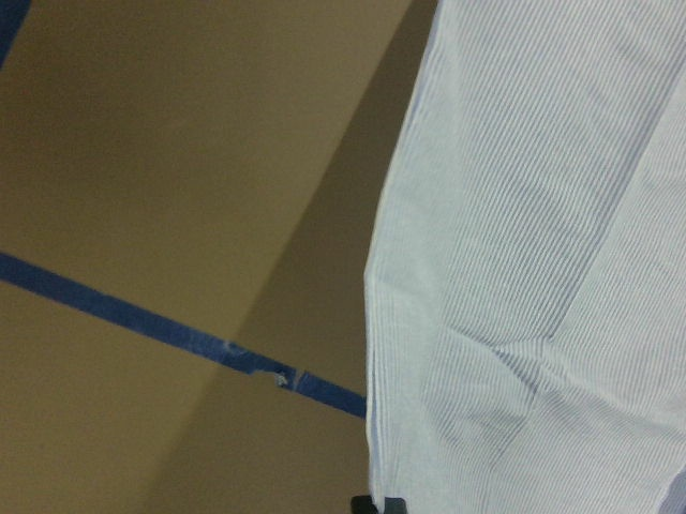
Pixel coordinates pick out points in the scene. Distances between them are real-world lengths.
the point at (269, 176) to the point at (304, 297) straight line: 2.3 inches.
lens-to-point at (80, 363) distance: 8.3 inches.
the point at (20, 212) camera depth: 7.7 inches.
true distance the point at (3, 413) to the point at (219, 220): 4.6 inches.
